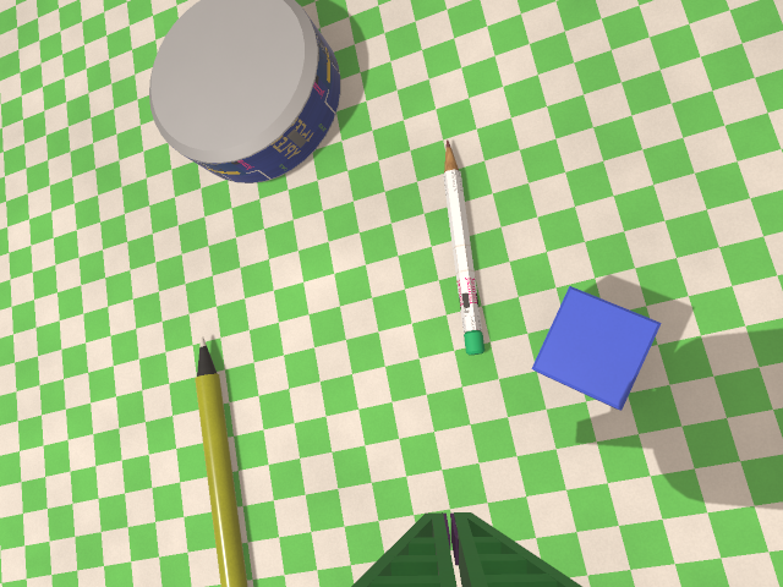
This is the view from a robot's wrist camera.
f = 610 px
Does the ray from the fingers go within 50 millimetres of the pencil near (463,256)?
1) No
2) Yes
1) No
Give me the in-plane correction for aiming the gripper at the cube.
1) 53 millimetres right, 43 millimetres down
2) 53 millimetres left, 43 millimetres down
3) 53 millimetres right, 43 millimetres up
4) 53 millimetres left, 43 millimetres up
3) 53 millimetres right, 43 millimetres up
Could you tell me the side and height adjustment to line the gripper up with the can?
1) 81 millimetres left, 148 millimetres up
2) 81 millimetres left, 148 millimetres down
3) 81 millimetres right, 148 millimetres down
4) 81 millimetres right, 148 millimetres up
1) 81 millimetres left, 148 millimetres up
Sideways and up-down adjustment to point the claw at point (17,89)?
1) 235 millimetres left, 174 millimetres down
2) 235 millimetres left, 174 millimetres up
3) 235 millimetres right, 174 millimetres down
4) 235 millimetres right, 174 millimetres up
2) 235 millimetres left, 174 millimetres up
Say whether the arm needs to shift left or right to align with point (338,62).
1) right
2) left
2) left
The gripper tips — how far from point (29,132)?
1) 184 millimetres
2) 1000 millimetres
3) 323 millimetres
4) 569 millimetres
3) 323 millimetres
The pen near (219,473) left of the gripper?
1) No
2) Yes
2) Yes
